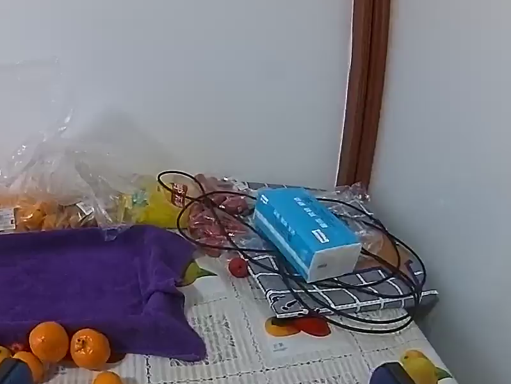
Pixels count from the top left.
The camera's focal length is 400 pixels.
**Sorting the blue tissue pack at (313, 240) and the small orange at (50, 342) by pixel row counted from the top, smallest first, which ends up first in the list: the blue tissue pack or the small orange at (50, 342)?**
the blue tissue pack

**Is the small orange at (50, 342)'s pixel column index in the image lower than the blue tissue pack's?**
yes

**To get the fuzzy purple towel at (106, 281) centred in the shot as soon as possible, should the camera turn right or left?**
left

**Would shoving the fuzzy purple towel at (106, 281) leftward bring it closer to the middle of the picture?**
no

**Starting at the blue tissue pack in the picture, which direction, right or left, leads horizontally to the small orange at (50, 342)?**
left

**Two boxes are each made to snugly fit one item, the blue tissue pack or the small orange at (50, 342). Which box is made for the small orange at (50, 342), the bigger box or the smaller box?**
the smaller box

